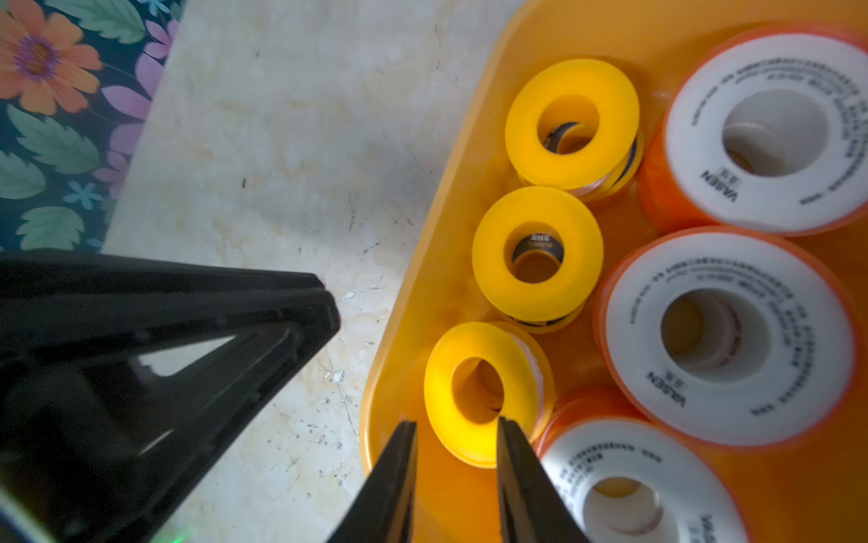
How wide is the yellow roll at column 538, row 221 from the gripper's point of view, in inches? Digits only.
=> 2.1
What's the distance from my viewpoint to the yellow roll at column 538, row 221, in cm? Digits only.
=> 13.2
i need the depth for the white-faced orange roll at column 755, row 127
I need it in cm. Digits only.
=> 12.2
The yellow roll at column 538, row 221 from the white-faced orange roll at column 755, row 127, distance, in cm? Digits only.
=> 9.2
